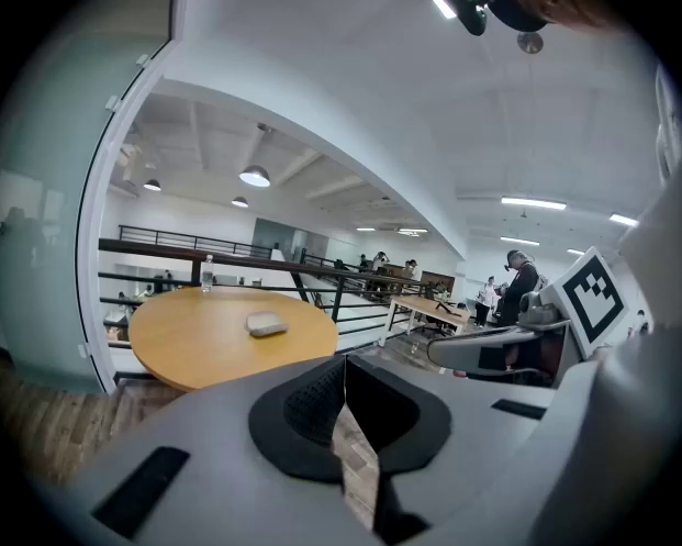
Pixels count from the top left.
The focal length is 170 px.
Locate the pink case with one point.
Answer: Not in frame
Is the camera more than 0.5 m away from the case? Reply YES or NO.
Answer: YES
